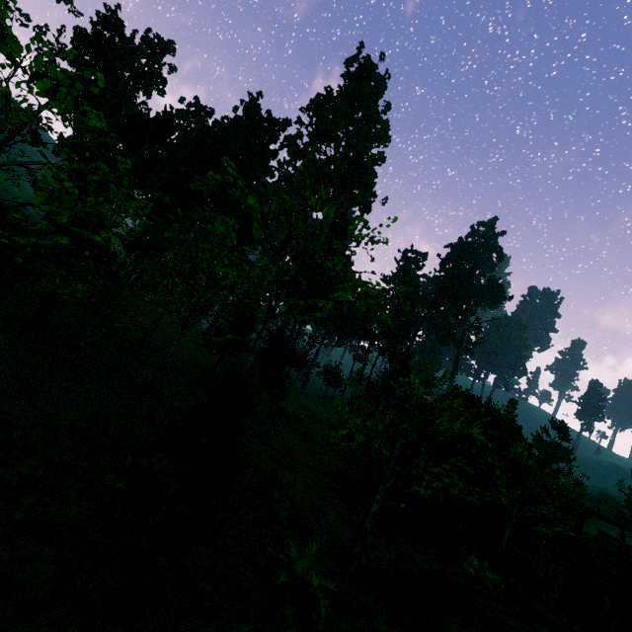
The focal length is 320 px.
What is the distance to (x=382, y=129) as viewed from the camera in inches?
2041

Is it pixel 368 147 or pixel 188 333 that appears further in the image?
pixel 368 147

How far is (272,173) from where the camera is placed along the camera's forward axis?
5325 centimetres

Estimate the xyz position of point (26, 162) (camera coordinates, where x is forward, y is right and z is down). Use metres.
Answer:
(6.68, -6.12, -3.24)

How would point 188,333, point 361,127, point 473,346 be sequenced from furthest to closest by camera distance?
point 473,346 > point 361,127 > point 188,333

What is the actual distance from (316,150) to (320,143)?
50.6 inches

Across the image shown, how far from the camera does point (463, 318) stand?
233 feet

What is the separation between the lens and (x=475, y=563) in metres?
10.9

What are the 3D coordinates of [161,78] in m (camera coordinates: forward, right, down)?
(41.69, -20.39, -31.33)

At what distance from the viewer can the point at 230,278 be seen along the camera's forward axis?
659 inches

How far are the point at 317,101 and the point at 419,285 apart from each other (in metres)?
40.1

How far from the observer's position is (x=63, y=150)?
7871 millimetres

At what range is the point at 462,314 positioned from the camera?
2670 inches

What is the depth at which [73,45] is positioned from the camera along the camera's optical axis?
30.9 meters

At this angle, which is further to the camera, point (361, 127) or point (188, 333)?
point (361, 127)

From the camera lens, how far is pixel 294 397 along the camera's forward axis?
4159cm

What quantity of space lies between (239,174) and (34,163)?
151ft

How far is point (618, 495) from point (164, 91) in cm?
11553

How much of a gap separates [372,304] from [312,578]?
36.9 ft

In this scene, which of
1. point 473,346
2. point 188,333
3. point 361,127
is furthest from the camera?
point 473,346

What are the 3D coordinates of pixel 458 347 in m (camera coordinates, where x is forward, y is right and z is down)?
(73.56, 33.22, 7.24)

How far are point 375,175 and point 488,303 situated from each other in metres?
40.4
